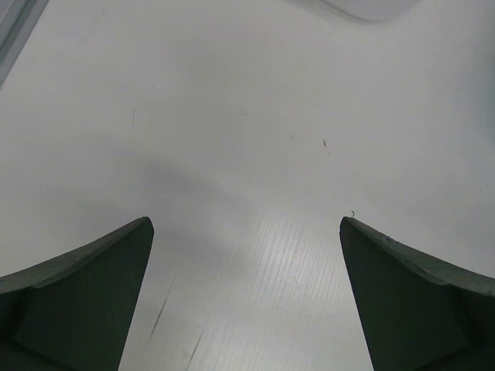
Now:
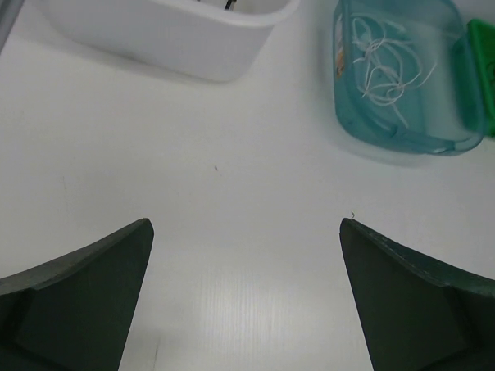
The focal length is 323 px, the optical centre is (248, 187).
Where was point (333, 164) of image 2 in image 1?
[485, 175]
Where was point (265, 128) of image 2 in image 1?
[405, 103]
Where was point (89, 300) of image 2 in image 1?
on the gripper
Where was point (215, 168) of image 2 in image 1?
[323, 143]
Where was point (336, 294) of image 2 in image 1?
hidden
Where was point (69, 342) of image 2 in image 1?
on the gripper
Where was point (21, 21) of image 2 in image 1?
out of view
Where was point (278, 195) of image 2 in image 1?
[395, 200]
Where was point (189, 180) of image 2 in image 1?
[285, 152]
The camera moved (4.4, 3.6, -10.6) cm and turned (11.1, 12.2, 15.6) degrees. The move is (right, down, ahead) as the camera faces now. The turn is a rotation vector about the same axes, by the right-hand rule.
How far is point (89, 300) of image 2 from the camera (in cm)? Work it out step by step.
Match in image 1: it moves with the camera, so can't triangulate
Estimated depth ≈ 9.2 cm
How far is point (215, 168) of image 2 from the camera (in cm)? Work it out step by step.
Match in image 1: (323, 143)
Lens distortion: small
Without the rotation = (323, 143) rotated by (-11.1, -12.2, -15.6) degrees = (247, 197)
Shift in x = 247 - 215 = 32 px
Pixels from centre = 247 - 248 = -1 px
Depth = (focal length × move right - pixels from centre × move ahead) / shift = (323 × 4.4 - (-1) × (-10.6)) / 32 = (1421.2 - 10.6) / 32 = 1410.6 / 32 = 44.1 cm
